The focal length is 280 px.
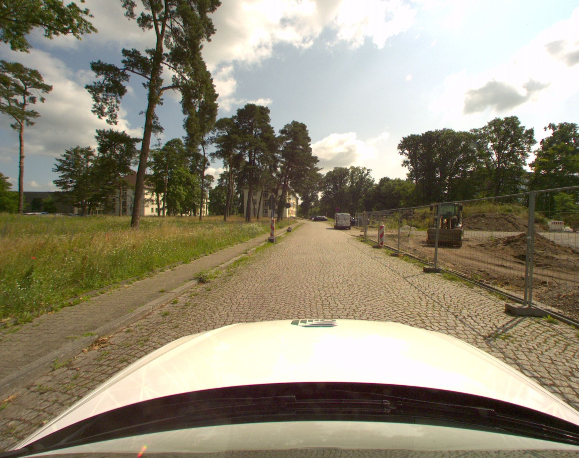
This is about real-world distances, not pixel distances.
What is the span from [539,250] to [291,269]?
12.9 metres

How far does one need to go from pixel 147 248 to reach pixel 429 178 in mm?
82157

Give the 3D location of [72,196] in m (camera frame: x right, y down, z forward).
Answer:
(-58.93, -8.83, 79.68)

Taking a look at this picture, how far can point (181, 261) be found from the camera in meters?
8.91

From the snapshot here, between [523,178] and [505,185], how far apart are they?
4.33m

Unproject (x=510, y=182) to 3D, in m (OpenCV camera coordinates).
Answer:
(48.65, -10.11, 56.51)

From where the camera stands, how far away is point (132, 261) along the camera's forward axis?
7314 mm

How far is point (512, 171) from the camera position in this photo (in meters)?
57.7

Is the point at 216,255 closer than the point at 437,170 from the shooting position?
Yes

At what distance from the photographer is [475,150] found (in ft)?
212

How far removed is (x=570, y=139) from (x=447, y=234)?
59.7m

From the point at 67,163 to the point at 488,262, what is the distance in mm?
99729

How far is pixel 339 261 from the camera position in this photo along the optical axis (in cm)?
912

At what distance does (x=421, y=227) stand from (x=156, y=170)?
64530mm

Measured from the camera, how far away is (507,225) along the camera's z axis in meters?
27.5

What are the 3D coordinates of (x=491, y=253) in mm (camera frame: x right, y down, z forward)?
(9235, 1099, 11943)

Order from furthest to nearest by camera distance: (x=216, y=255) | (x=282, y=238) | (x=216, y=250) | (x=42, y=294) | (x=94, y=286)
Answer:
(x=282, y=238) → (x=216, y=250) → (x=216, y=255) → (x=94, y=286) → (x=42, y=294)

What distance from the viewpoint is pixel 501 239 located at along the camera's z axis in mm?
17189

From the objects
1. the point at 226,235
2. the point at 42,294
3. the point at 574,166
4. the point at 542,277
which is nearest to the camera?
the point at 42,294

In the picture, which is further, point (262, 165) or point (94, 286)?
point (262, 165)

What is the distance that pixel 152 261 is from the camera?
7.68 meters

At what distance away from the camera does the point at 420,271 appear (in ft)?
25.0
